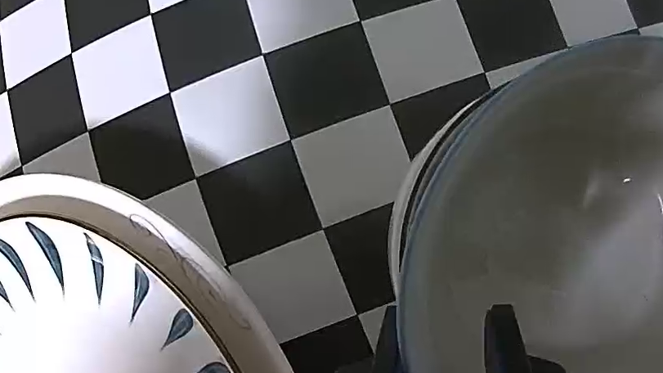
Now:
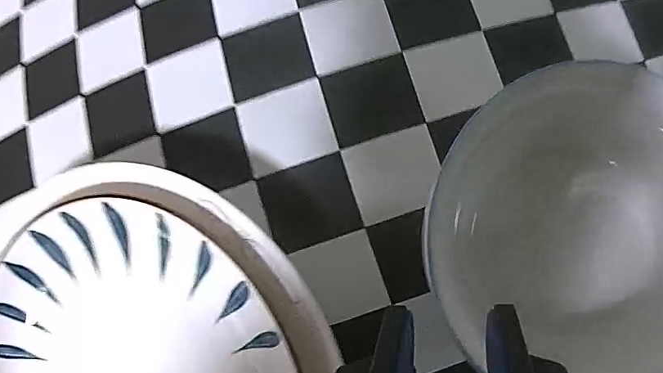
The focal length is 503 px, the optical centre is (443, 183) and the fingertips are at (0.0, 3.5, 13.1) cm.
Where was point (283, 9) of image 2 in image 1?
out of view
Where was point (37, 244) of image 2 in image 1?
out of view
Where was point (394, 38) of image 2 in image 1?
[351, 6]
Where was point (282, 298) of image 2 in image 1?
[227, 324]
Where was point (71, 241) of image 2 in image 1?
[2, 265]
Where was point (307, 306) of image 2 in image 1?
[255, 330]
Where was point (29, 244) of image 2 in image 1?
out of view
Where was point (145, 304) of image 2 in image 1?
[84, 330]
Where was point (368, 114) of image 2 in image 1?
[322, 97]
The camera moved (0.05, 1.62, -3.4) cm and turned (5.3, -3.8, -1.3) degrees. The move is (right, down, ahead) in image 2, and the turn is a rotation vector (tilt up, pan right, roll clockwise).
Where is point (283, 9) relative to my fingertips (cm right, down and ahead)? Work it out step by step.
In image 1: out of view, so can't triangulate
Depth ≈ 24.7 cm
Right of the camera ≈ -8.5 cm
Down from the camera ≈ -9.3 cm
From the fingertips = (right, down, depth) - fingertips = (-8.5, -9.3, 24.7) - (0.0, 3.5, 13.1) = (-8.5, -12.8, 11.6) cm
Is that point where the fingertips would close? no
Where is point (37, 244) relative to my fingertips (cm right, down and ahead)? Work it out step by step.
In image 1: out of view, so can't triangulate
Depth ≈ 18.0 cm
Right of the camera ≈ -19.3 cm
Down from the camera ≈ 2.9 cm
From the fingertips = (right, down, depth) - fingertips = (-19.3, 2.9, 18.0) - (0.0, 3.5, 13.1) = (-19.3, -0.6, 4.9) cm
Is that point where the fingertips would close? no
